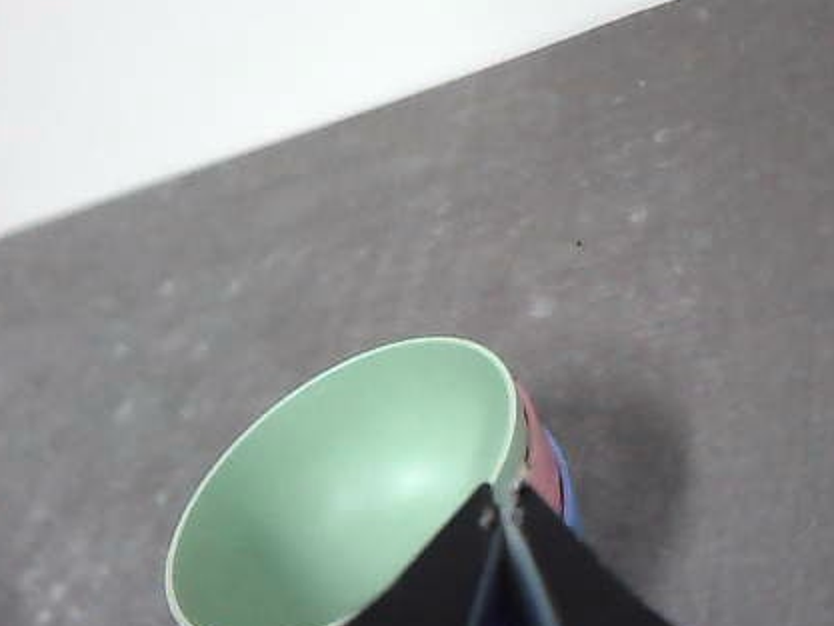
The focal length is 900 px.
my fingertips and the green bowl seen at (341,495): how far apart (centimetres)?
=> 27
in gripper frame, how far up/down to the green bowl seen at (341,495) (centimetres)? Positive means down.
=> 14
